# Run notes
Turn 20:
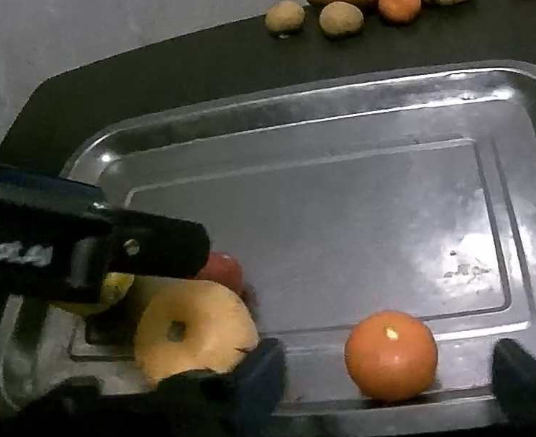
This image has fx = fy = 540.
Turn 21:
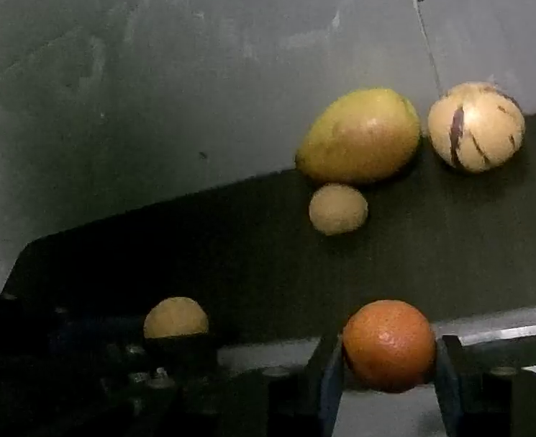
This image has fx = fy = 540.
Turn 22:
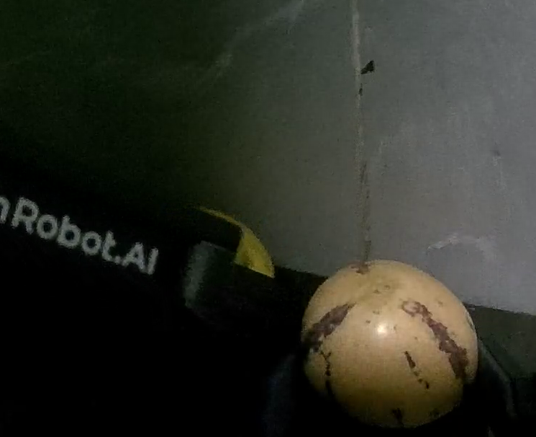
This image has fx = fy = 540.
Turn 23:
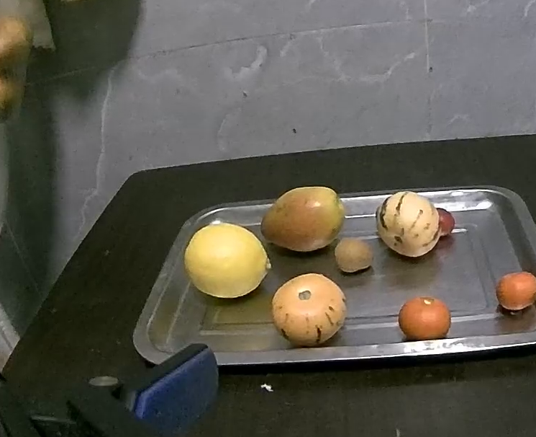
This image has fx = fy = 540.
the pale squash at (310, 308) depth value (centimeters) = 31.3
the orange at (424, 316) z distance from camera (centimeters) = 30.8
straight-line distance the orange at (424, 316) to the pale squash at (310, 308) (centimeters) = 6.9
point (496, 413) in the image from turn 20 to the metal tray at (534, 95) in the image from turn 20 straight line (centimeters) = 17.5
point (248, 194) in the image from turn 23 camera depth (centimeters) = 54.1
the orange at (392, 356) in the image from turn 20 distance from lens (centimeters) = 15.5
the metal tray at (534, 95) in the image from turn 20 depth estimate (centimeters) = 24.5
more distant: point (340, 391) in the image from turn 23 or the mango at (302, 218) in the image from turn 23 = mango at (302, 218) in the image from turn 23
